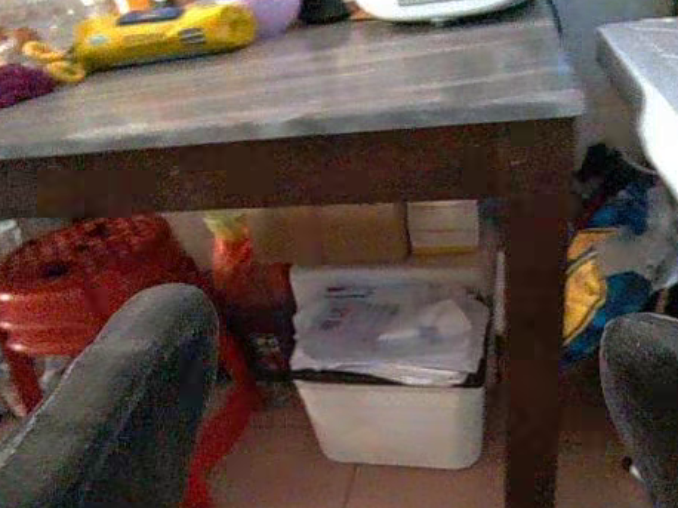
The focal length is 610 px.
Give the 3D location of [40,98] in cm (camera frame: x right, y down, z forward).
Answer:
(-37.8, -19.7, 79.4)

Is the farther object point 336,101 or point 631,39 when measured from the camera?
point 631,39

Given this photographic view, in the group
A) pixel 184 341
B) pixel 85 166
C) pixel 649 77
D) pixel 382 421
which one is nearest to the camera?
pixel 184 341

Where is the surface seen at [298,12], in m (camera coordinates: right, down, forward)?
(-0.066, -0.397, 1.017)

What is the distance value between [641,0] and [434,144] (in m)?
0.692

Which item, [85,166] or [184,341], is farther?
[85,166]

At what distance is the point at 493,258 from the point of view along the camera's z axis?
1.052 m

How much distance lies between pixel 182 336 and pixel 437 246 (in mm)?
1033

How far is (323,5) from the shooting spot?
39.74 inches

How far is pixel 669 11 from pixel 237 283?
0.889 m

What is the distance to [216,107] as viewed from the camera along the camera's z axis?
0.581m

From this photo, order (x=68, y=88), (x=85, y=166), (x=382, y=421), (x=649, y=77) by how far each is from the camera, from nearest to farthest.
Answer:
(x=649, y=77), (x=85, y=166), (x=68, y=88), (x=382, y=421)

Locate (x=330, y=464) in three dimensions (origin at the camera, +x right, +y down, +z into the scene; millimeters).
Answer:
(-14, 384, 1078)

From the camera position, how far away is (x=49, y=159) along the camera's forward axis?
590 mm

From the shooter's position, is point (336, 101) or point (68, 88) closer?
point (336, 101)

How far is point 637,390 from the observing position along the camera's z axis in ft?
0.290

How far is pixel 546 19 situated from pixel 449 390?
525 millimetres

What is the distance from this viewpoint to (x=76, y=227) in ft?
3.415

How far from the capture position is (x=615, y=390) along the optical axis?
0.095 meters

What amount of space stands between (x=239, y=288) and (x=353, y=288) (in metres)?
0.251

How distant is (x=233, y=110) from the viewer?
1.856ft

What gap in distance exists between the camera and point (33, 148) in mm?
584

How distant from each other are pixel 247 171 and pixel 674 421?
502 millimetres
